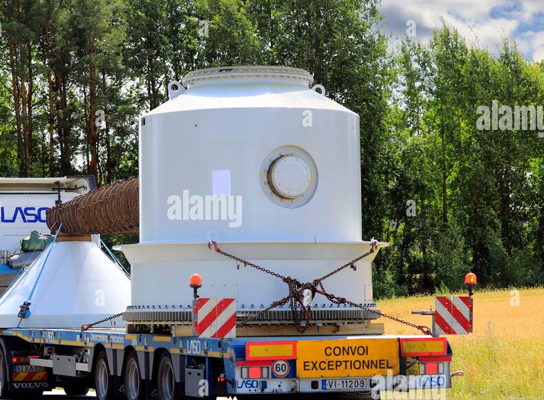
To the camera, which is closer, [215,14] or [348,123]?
[348,123]

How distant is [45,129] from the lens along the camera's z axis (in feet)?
176

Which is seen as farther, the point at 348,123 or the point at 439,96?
the point at 439,96

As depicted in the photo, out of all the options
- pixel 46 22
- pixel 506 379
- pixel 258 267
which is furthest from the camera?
pixel 46 22

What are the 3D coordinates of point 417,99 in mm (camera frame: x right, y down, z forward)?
(8346, -5765, 67782)

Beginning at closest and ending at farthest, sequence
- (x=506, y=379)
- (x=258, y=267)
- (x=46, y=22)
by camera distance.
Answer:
(x=258, y=267) → (x=506, y=379) → (x=46, y=22)

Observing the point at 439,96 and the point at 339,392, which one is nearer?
the point at 339,392

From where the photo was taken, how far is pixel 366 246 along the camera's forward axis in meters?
16.8

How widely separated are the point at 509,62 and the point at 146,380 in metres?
53.2

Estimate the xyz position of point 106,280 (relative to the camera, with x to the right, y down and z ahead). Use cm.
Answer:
(-321, 156, 2231)

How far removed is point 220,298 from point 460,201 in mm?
51283

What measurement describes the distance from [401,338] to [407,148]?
163 ft

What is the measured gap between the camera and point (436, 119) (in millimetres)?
66857

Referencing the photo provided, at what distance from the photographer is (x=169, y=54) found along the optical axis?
5741 centimetres

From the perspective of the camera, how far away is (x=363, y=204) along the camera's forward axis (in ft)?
191

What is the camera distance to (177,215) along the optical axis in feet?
54.0

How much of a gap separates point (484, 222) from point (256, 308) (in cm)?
4829

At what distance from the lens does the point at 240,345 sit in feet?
47.1

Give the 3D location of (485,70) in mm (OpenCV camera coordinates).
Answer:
(11847, -7170, 65655)

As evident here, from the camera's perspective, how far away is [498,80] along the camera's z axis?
65487 mm

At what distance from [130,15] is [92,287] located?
1463 inches

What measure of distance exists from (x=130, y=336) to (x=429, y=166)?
50.1 meters

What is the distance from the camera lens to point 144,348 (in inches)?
647
